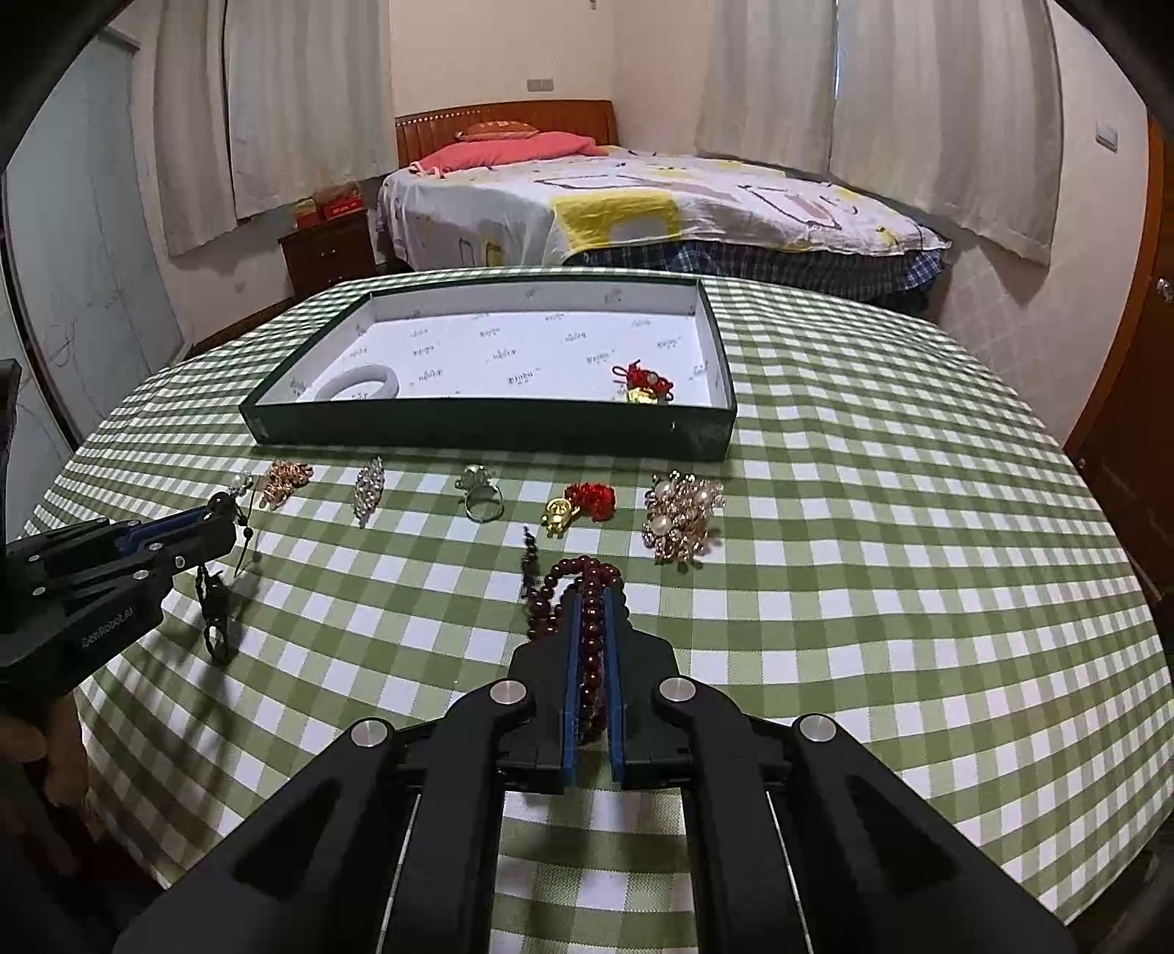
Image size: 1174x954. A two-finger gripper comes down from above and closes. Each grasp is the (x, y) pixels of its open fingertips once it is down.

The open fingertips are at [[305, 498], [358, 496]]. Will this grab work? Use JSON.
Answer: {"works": false, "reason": "finger_hits_object"}

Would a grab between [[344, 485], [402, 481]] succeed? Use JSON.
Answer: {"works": true}

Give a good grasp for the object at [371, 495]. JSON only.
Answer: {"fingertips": [[339, 489], [404, 487]]}

